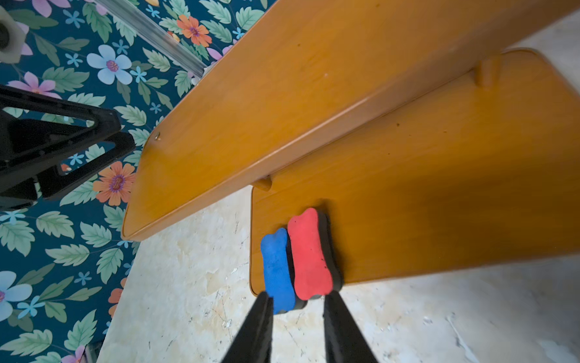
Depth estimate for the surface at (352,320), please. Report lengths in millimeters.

77 millimeters

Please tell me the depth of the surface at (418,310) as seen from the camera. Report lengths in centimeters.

15.7 centimeters

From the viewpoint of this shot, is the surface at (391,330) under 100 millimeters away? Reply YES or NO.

NO

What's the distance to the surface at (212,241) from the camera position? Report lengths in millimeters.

344 millimeters

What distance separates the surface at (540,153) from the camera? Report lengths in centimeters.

13.6 centimeters

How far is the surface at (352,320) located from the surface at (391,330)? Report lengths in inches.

4.6 inches

